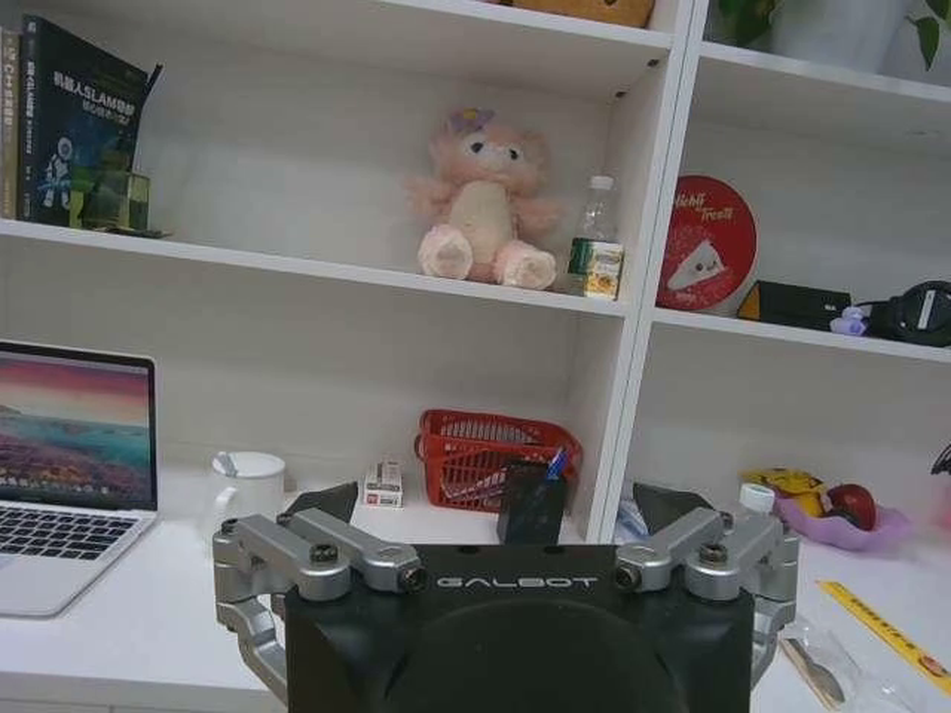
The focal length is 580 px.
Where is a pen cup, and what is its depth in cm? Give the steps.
Position in the image: (531, 504)
Edge pixels: (500, 499), (564, 509)
Apparent size = sqrt((564 - 500)**2 + (509 - 499)**2) = 65 px
Physical size ~ 8.4 cm
Distance = focal length * physical size / apparent size = 580 * 8.4 / 65 = 75.0 cm
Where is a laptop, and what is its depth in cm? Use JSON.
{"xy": [67, 476], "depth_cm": 69.6}
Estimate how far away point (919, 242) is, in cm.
104.3
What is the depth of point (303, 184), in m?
0.96
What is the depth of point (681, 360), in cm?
105.0
